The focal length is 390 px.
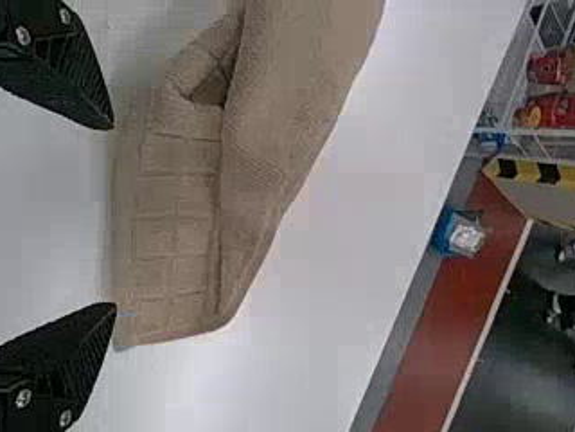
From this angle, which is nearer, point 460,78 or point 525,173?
point 460,78

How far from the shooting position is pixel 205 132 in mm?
256

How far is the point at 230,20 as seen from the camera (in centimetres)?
24.6

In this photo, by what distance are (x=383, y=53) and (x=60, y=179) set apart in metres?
0.291

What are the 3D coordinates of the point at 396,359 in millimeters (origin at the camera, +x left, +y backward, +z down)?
(-569, -2095, 755)

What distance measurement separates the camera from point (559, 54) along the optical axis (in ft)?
4.461

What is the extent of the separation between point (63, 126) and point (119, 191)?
0.050 meters

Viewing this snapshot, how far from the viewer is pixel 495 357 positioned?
2.899 metres

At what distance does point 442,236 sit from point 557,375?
3.086 meters

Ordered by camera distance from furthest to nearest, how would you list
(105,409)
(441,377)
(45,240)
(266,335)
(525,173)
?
1. (441,377)
2. (525,173)
3. (266,335)
4. (105,409)
5. (45,240)

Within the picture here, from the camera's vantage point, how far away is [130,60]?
0.228m

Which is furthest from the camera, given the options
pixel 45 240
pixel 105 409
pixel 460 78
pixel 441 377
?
pixel 441 377

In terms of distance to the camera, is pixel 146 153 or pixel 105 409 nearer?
pixel 146 153

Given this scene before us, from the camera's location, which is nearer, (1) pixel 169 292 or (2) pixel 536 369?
(1) pixel 169 292

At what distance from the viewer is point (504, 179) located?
2152 mm

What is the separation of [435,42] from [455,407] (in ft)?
9.422

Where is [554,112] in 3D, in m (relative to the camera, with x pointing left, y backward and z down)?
(-0.921, -1.397, -0.359)

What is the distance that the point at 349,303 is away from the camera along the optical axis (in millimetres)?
407

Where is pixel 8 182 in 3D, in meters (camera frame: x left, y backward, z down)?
(0.161, -0.213, -0.019)

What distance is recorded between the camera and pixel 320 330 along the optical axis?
39.0 centimetres

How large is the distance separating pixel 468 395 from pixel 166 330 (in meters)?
3.030

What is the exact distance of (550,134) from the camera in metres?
1.289

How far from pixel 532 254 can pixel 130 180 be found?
329.8cm
